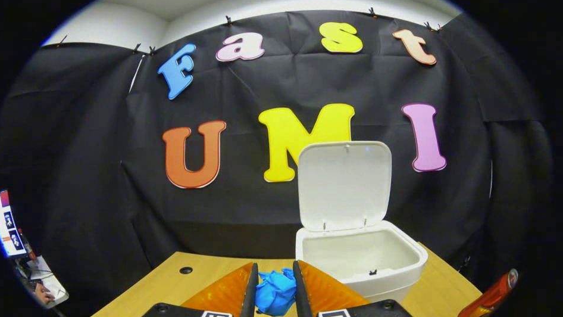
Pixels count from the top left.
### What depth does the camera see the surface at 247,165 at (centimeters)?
66.8

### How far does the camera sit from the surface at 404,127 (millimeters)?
599

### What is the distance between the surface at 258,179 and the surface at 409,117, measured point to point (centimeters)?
63.0

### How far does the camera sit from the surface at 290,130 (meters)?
0.657

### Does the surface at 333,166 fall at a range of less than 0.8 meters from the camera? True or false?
true

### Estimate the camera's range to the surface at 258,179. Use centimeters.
65.6

